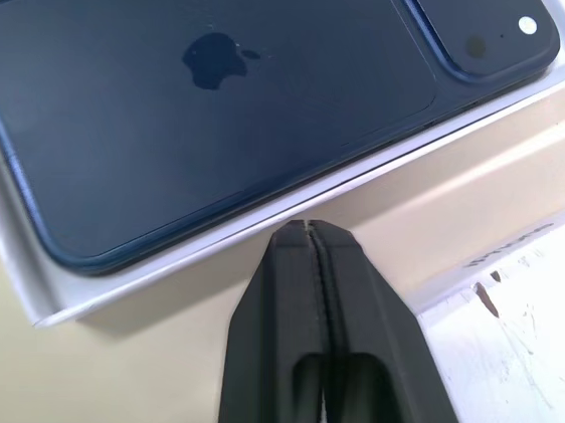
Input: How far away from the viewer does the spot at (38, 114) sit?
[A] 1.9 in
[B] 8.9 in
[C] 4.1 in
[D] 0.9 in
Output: C
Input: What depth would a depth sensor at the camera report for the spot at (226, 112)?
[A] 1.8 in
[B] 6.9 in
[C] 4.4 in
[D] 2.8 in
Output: C
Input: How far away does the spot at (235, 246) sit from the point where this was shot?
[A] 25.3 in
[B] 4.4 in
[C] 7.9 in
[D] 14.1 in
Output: B
